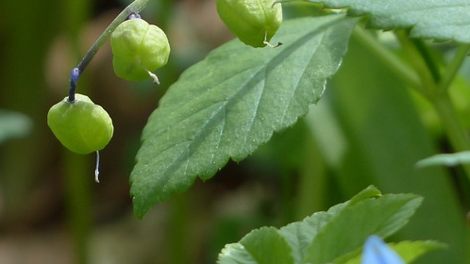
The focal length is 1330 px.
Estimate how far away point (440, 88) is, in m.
0.174
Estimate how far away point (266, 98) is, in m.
0.159
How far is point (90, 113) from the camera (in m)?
0.150
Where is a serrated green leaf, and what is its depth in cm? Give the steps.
Location: (235, 106)
Endpoints: (131, 187), (352, 21)
Apparent span = sqrt((352 - 131)^2 + (187 - 21)^2) = 276 px
Physical span ≈ 3.3 cm
Distance from the camera = focal length * physical span / apparent span = 1330 * 3.3 / 276 = 15.9 cm
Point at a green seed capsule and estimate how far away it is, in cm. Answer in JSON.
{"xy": [250, 12], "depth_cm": 14.9}
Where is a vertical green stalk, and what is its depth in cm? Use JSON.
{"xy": [446, 112], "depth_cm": 17.4}
